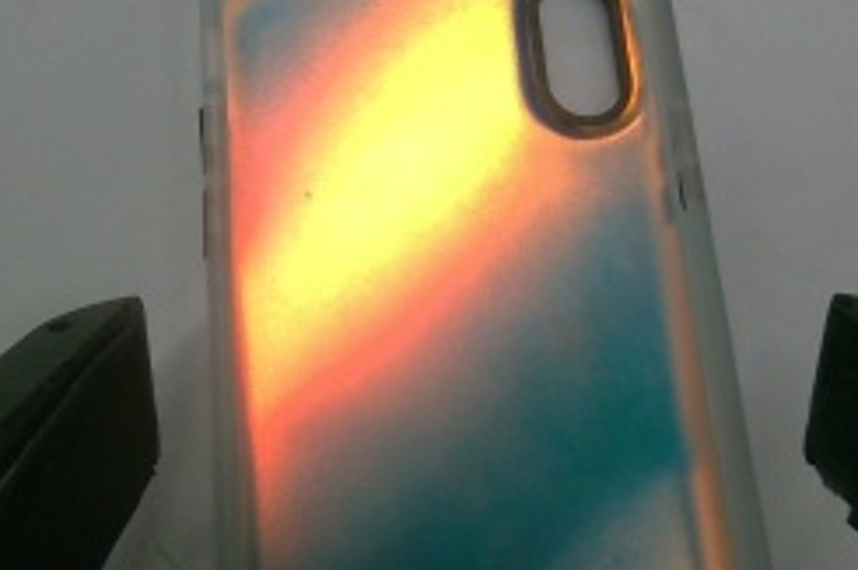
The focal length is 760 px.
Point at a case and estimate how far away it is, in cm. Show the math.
Pixel: (492, 540)
Opposite edges: (213, 318), (721, 301)
Size in the image = sqrt((721 - 213)^2 + (318 - 301)^2) = 508 px
Actual size ≈ 8.0 cm
Depth = focal length * actual size / size in the image = 760 * 8.0 / 508 = 12.0 cm
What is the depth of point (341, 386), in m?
0.113
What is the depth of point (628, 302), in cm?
12.0
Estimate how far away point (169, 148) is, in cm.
12.0
